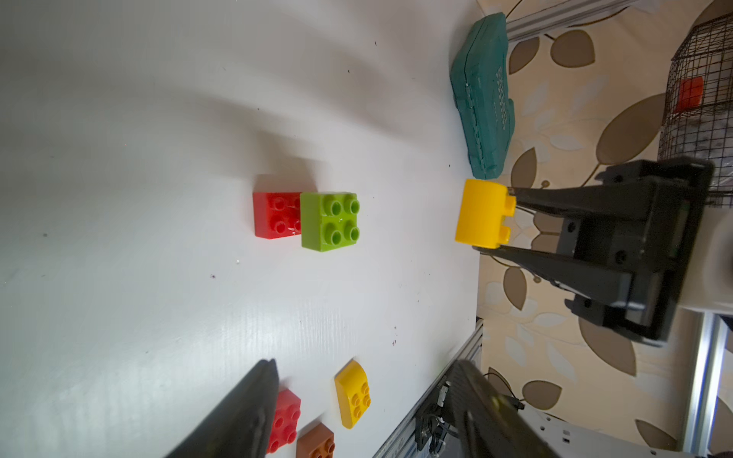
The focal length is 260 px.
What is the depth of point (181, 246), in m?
0.16
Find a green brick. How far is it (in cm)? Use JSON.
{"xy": [329, 229], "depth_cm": 15.3}
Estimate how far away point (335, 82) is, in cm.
24.7
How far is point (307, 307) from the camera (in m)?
0.24
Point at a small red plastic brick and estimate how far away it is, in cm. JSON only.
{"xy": [276, 205], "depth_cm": 18.7}
